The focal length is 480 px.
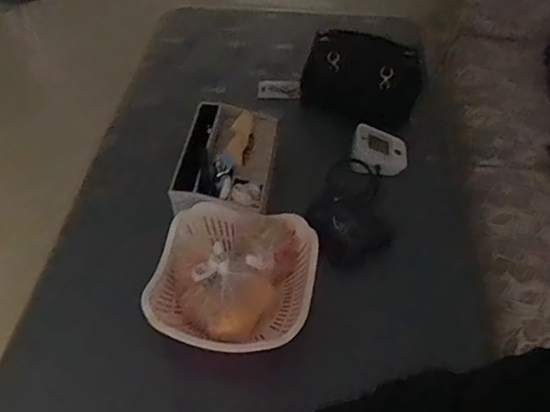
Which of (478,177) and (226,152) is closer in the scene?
(226,152)

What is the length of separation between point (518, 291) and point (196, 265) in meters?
0.838

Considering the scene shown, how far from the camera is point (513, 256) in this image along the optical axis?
1299mm

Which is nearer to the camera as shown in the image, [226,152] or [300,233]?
[300,233]

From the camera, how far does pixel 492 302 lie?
1138 mm

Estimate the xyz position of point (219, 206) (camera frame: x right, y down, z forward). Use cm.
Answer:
(-9.9, 0.1, 86.0)

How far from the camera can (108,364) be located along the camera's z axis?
86.4 centimetres

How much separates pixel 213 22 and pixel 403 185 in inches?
30.03

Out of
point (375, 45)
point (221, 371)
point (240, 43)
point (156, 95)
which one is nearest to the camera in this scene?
point (221, 371)

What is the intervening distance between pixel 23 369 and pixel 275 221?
495mm

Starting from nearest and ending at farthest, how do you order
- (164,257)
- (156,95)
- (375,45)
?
(164,257) → (375,45) → (156,95)

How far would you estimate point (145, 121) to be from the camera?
132.1cm

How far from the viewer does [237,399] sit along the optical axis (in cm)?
89.9

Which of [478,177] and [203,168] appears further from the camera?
[478,177]

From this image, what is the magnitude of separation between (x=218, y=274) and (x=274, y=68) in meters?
0.837

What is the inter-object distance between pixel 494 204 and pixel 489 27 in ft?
2.430

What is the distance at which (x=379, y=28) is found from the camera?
4.591ft

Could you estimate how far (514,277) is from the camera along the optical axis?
1.222 meters

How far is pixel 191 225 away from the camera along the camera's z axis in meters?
0.846

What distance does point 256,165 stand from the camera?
0.967 metres

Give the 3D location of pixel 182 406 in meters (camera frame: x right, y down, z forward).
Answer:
(-0.170, 0.367, 0.883)

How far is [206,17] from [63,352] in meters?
1.001

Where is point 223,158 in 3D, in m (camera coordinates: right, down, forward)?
(-0.097, -0.091, 0.917)
